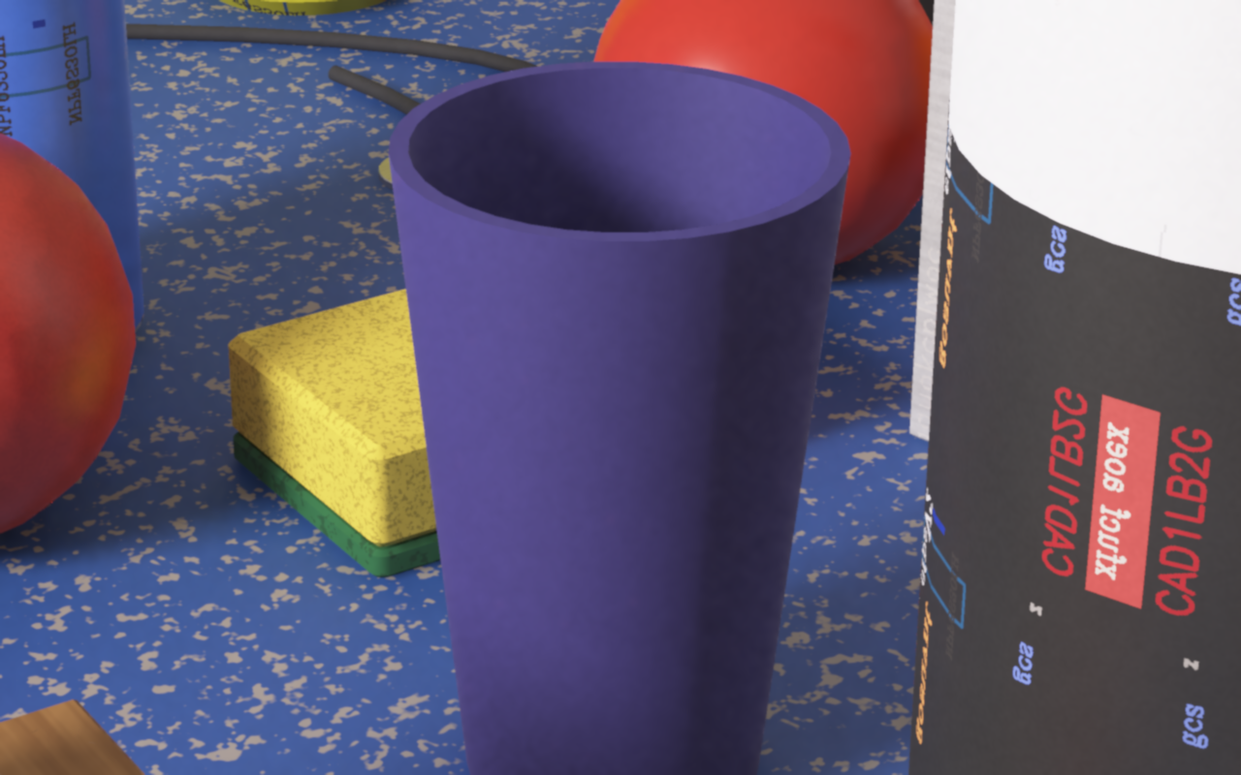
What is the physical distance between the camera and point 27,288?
1.865ft

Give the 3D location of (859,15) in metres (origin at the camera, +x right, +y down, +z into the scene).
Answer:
(0.050, -0.078, 0.678)

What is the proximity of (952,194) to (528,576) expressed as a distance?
0.444 ft

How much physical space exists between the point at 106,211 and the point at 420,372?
17.4 centimetres

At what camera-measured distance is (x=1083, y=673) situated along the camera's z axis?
0.383 m

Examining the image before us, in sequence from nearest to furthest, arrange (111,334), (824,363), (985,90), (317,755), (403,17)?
(985,90) < (317,755) < (111,334) < (824,363) < (403,17)

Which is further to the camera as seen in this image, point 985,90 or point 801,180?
point 801,180

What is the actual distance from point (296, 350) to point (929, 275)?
4.86 inches

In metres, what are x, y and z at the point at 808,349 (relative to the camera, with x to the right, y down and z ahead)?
(0.029, -0.006, 0.494)

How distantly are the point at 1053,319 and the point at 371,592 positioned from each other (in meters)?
0.247

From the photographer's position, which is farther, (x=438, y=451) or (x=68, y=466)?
(x=68, y=466)

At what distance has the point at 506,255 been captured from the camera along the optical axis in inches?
18.48

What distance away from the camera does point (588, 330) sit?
472mm

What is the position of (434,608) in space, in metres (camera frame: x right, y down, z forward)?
(-0.034, 0.040, 0.587)

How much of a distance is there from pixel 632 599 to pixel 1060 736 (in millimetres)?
120

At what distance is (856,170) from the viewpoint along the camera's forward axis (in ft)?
2.225

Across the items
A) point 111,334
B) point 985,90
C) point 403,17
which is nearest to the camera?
point 985,90

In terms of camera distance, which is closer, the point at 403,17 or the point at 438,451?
the point at 438,451

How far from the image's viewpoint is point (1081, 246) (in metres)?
0.362

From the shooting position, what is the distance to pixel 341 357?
0.616m

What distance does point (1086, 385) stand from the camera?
368 millimetres

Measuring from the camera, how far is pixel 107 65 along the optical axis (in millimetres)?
645

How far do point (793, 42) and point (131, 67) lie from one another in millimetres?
220
